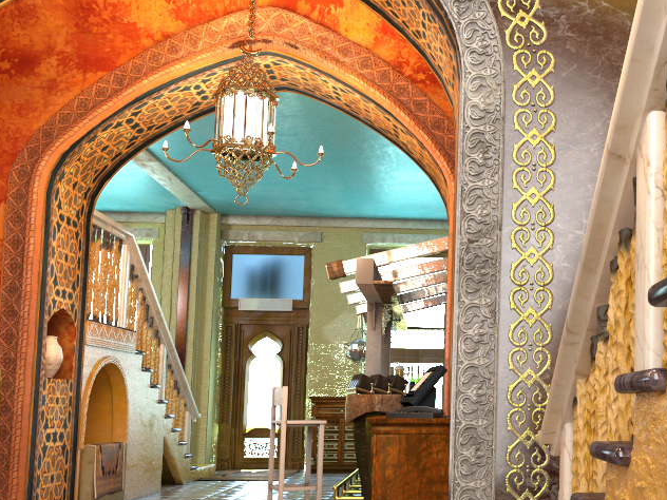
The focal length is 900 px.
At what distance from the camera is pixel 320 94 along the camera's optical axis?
957cm

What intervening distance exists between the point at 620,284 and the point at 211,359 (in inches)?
539

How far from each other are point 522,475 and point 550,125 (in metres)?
2.00

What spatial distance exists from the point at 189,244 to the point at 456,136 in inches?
416

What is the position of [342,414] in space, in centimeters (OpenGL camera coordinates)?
(19, -275, -1524)

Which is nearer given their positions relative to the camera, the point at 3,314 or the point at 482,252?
the point at 482,252

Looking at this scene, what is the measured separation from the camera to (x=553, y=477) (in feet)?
15.6

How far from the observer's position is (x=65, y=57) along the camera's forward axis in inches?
352

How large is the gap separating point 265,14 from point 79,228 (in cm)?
279

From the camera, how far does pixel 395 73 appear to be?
8595 millimetres

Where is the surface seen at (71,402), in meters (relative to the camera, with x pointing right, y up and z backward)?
(-2.44, -1.49, -9.33)

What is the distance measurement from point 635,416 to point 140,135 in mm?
8067

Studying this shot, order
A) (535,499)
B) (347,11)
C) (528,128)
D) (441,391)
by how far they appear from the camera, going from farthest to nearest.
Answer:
(441,391) → (347,11) → (528,128) → (535,499)

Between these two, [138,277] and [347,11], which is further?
[138,277]

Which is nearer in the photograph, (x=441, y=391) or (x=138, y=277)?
(x=138, y=277)

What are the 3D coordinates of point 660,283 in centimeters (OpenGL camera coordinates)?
(69, -7, -184)

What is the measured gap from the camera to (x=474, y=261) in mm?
4936

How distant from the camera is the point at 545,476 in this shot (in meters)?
4.77

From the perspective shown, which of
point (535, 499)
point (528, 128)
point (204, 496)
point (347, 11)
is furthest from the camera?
point (204, 496)

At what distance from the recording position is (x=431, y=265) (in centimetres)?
1083

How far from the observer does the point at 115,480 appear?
1031 centimetres

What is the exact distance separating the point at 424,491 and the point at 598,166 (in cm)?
208

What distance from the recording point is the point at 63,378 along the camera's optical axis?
9.36m
